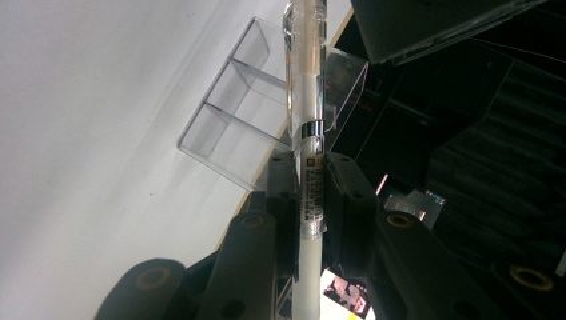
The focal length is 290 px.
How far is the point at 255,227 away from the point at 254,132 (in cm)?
15.4

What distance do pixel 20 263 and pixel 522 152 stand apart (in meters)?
3.705

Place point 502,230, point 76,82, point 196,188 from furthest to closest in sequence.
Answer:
point 502,230
point 196,188
point 76,82

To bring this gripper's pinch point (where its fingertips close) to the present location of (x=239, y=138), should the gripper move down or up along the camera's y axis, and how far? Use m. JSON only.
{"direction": "up", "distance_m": 0.023}

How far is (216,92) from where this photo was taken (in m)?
0.232

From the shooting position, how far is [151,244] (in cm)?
26.9

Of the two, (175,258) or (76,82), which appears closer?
(76,82)

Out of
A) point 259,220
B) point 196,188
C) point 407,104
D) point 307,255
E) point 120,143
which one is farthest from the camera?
point 407,104

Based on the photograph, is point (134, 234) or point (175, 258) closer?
point (134, 234)

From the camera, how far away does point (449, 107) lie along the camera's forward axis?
2023 millimetres

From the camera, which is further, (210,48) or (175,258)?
(175,258)

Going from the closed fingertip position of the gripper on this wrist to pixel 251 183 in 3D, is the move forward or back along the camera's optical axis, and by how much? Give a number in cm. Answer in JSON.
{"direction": "forward", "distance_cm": 9.8}

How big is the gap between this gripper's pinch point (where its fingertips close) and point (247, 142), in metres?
0.113

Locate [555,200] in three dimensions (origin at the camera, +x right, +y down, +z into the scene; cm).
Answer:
(268.3, 40.5, 282.9)

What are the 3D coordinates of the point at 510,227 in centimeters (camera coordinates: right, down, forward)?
(234.5, 69.9, 295.8)

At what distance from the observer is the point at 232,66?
23.4cm

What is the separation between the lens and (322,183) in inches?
3.53

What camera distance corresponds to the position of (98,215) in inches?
7.52

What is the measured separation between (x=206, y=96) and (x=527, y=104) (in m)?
3.585

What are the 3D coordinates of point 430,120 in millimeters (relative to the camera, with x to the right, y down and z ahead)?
(1280, -336, 2499)

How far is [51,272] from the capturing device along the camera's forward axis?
17.9 centimetres

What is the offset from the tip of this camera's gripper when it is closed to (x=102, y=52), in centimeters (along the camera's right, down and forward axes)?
(-9.7, -5.9, 2.9)

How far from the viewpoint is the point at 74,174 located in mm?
160

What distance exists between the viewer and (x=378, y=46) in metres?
0.087

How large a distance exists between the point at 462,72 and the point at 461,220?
1776 mm

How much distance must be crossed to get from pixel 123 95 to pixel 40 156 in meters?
0.051

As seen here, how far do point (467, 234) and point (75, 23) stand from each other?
369.3 centimetres
